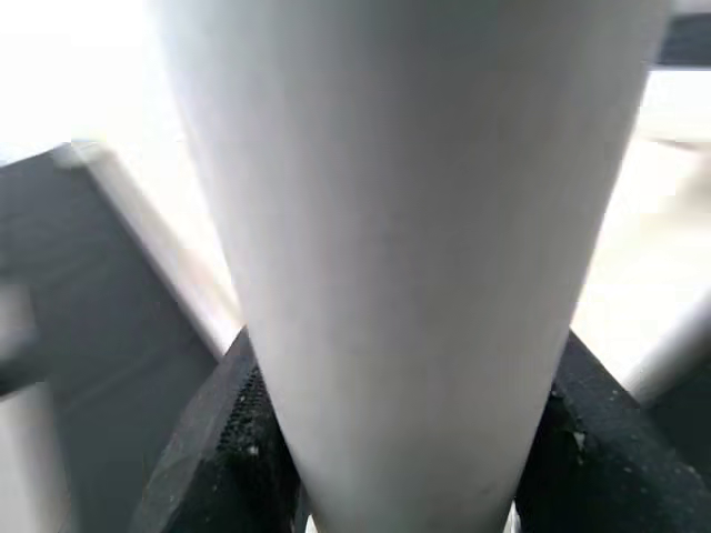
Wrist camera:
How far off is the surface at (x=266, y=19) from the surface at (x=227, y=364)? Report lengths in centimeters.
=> 4.9
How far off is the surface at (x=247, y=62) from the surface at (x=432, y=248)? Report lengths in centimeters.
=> 2.7
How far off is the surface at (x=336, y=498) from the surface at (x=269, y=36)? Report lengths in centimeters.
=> 5.8
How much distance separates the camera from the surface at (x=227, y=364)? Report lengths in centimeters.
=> 6.9
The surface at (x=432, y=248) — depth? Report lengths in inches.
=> 2.0
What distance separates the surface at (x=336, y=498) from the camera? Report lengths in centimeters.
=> 6.2
